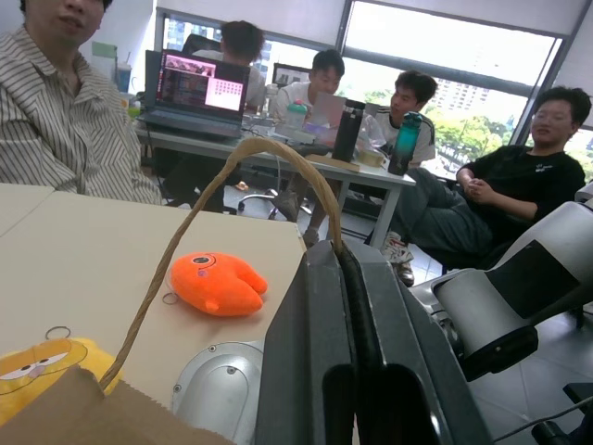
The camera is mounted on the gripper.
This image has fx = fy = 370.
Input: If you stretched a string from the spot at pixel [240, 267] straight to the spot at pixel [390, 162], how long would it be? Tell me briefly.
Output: The distance is about 37.1 inches.
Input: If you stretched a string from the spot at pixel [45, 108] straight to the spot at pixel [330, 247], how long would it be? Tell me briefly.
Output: The distance is about 47.4 inches.
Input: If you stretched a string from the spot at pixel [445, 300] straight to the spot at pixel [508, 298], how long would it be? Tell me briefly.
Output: The distance is about 1.8 inches.
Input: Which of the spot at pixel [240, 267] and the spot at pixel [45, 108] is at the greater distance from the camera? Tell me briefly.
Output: It's the spot at pixel [45, 108].
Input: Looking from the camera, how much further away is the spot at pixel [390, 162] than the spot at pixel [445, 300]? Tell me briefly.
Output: I'd say 38.5 inches.
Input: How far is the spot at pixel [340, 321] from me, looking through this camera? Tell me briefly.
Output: I'd estimate 2.5 inches.
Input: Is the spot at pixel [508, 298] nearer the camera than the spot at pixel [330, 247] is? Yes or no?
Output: no
